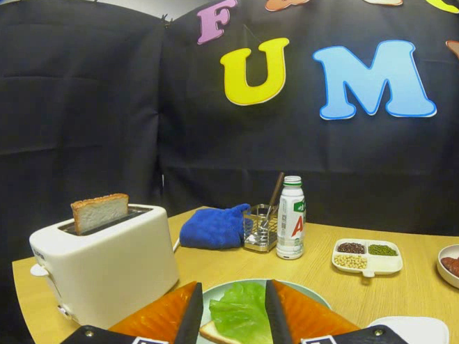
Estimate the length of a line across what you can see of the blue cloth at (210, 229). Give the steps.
Physical size ≈ 16.6 cm
Edge pixels: (179, 233), (243, 225)
Apparent size = √((243 − 179)² + (233 − 225)²) = 64 px
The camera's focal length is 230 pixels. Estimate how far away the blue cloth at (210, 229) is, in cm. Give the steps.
Distance = focal length × physical size ÷ apparent size = 230 × 16.6 ÷ 64 = 59.7 cm
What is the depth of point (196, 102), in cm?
95.9
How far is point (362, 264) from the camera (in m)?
0.403
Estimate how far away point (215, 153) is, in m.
0.938
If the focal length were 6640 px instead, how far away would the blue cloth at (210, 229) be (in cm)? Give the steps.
Distance = focal length × physical size ÷ apparent size = 6640 × 16.6 ÷ 64 = 1722.3 cm
